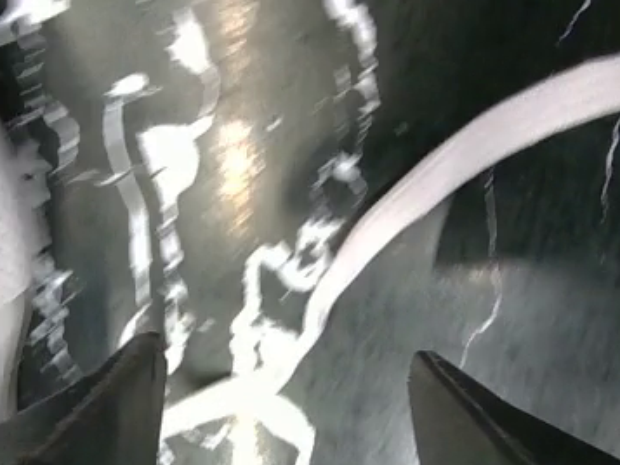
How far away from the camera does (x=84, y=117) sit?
175mm

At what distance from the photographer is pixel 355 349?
0.185 m

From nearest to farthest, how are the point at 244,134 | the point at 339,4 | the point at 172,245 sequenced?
the point at 339,4
the point at 244,134
the point at 172,245

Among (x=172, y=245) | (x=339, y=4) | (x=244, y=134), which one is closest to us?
(x=339, y=4)

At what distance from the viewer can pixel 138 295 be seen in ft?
0.653

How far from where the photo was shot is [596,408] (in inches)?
6.76

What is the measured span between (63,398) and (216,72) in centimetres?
8.4

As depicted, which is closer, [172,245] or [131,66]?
[131,66]

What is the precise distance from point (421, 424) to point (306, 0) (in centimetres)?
9.1

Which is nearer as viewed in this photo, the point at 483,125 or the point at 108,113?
the point at 483,125

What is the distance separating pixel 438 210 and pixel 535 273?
27 millimetres

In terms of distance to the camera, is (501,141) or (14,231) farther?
(14,231)

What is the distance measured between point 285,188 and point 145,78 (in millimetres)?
43

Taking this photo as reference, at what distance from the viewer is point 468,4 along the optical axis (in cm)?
13.8

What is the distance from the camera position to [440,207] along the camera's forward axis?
0.159 meters

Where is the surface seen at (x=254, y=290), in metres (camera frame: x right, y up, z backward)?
(-0.015, -0.016, -0.186)

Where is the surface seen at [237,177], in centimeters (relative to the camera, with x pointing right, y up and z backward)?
(-1.8, 1.3, -17.1)

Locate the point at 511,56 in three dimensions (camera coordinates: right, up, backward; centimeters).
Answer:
(4.0, 3.5, -14.0)

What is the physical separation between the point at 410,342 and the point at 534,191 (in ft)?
0.171

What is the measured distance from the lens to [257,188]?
0.170 meters

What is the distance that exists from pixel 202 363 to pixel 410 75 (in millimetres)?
108

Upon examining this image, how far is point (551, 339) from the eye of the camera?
167 millimetres

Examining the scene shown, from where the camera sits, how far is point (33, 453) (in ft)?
0.277
